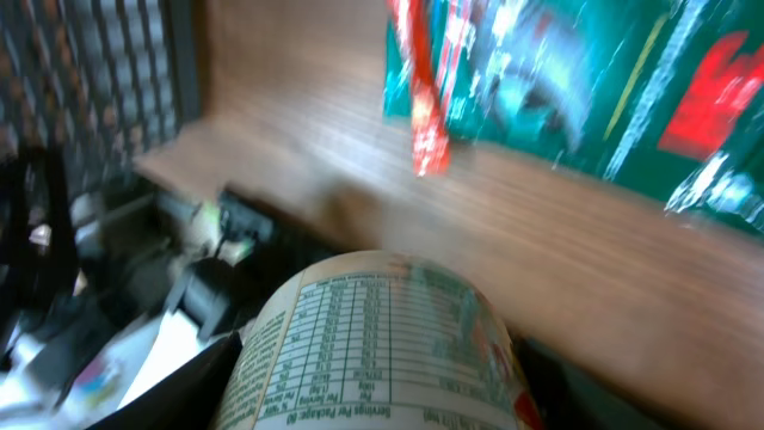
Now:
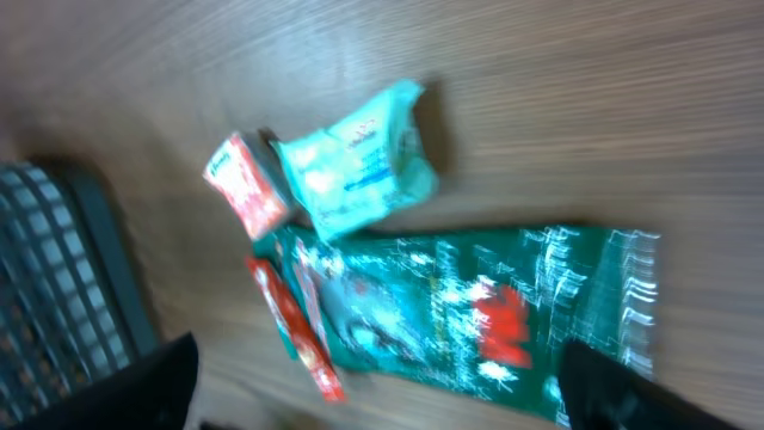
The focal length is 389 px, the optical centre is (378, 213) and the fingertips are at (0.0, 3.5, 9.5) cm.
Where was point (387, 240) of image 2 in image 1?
out of view
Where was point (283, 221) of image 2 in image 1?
out of view
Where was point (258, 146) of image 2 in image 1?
out of view
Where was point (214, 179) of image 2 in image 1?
out of view
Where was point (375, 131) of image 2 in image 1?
out of view
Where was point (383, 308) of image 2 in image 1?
[563, 55]
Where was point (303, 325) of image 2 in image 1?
[429, 72]
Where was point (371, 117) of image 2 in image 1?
out of view
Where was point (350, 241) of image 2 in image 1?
out of view
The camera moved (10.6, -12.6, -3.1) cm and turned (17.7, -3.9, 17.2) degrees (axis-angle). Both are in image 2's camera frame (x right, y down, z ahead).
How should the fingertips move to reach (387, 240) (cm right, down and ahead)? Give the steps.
Same point in image 1: out of view, so can't triangulate
Depth by eye ≈ 27.8 cm
Right of the camera = (x − centre x) × depth ÷ focal length = (387 − 378) × 27.8 ÷ 389 = 0.6 cm
Down from the camera = (y − centre y) × depth ÷ focal length = (240 − 213) × 27.8 ÷ 389 = 1.9 cm
From the fingertips = (right, down, depth) − fingertips = (0.6, 1.9, 27.8) − (0.0, 3.5, 9.5) = (0.6, -1.6, 18.3) cm
If I closed now, would that point be between the fingertips? no
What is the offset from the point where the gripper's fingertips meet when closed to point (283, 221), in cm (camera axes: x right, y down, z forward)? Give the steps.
Same point in image 1: out of view, so can't triangulate
Depth by eye ≈ 30.3 cm
Right of the camera = (x − centre x) × depth ÷ focal length = (283 − 378) × 30.3 ÷ 389 = -7.4 cm
Down from the camera = (y − centre y) × depth ÷ focal length = (221 − 213) × 30.3 ÷ 389 = 0.6 cm
From the fingertips = (right, down, depth) − fingertips = (-7.4, 0.6, 30.3) − (0.0, 3.5, 9.5) = (-7.4, -2.9, 20.8) cm
If I closed now, would that point be between the fingertips? no
